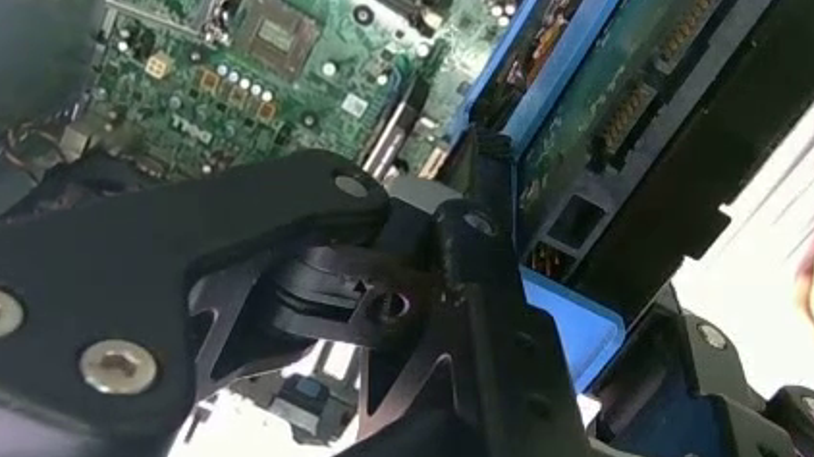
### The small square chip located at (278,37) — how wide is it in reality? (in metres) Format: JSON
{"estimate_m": 0.042}

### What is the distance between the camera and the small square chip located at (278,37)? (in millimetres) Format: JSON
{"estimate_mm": 441}

